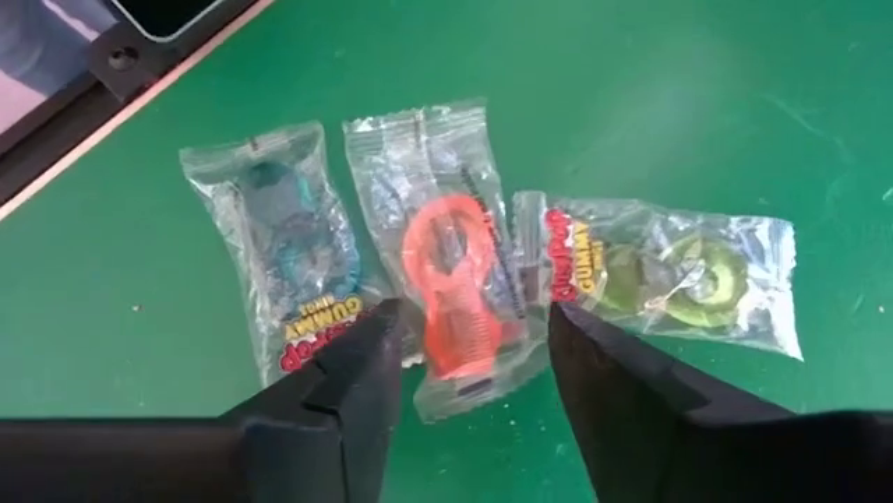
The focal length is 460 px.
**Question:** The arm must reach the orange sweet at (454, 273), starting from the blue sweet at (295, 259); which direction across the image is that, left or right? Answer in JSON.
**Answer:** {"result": "right"}

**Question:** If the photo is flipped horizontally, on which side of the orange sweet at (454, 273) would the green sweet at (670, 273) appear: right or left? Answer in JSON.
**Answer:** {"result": "left"}

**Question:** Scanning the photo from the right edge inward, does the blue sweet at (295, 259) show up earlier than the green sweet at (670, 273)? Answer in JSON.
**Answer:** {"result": "no"}

